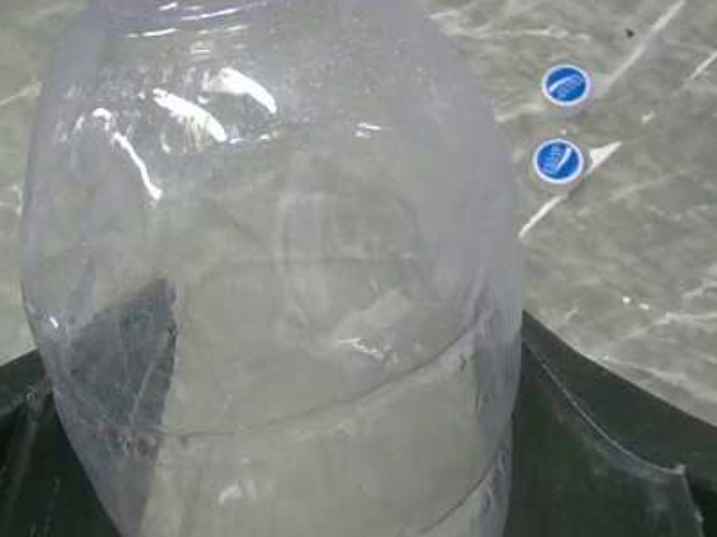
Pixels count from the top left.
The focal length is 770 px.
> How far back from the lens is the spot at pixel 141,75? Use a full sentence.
The spot at pixel 141,75 is at a depth of 84 millimeters.
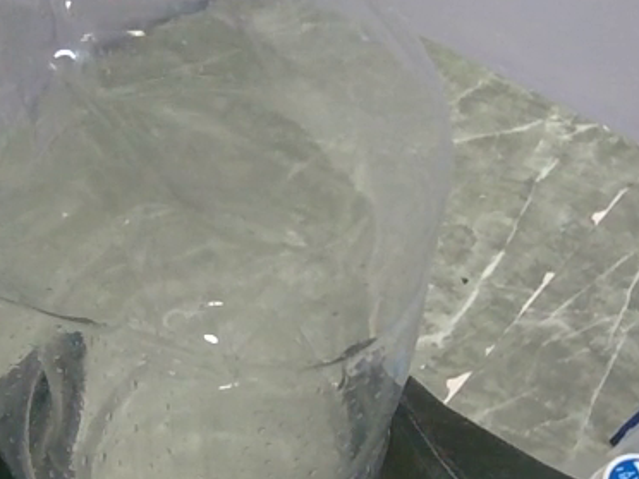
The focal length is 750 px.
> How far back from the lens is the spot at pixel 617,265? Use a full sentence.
The spot at pixel 617,265 is at a depth of 605 millimeters.
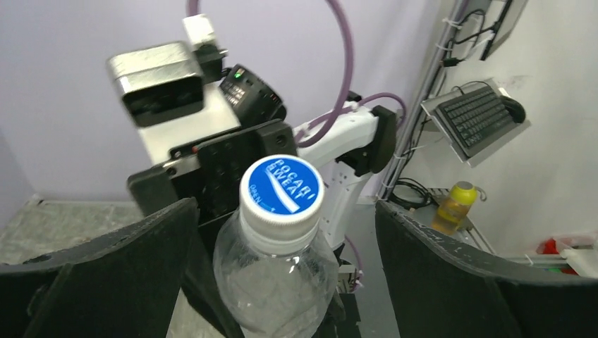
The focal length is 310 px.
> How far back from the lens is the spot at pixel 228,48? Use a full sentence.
The spot at pixel 228,48 is at a depth of 668 millimeters.
